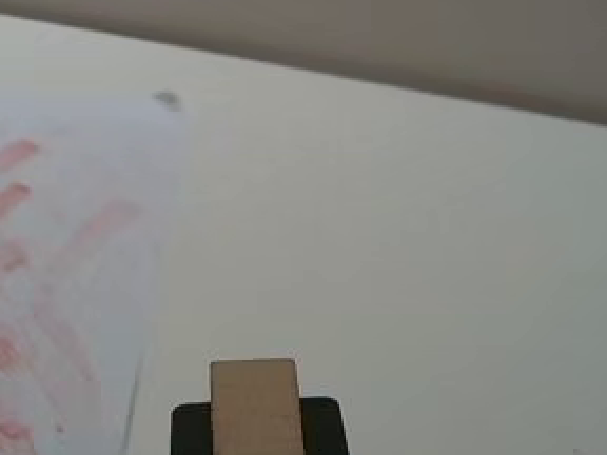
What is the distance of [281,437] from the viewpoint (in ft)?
0.508

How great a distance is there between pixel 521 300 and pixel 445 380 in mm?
45

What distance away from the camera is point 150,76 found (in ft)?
1.202

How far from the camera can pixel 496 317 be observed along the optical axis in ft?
0.928

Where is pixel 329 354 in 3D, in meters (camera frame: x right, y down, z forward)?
(0.008, 0.041, 0.267)

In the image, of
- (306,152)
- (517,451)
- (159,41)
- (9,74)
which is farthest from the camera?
(159,41)

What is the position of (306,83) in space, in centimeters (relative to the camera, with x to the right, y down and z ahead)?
(0.1, -6.4, 36.9)

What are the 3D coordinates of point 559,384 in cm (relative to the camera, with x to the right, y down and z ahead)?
(7.9, 4.9, 26.5)

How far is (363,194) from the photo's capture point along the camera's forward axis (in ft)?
1.049

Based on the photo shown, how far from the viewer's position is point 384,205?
0.317m

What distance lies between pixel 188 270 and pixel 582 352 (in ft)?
0.434

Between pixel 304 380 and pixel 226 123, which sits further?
pixel 226 123

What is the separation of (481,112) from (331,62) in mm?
74

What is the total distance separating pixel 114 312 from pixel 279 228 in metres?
0.069

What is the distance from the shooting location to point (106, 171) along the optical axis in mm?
321

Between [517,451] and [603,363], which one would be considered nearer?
[517,451]

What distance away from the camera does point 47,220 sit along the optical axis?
30.0 centimetres

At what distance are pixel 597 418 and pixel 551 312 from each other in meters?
0.041

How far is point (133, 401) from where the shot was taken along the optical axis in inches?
9.78

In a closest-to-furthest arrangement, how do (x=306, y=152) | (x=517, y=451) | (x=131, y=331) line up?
(x=517, y=451), (x=131, y=331), (x=306, y=152)

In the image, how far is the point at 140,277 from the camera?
11.21 inches

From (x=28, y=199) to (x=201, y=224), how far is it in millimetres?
67

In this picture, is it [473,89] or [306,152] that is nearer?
[306,152]
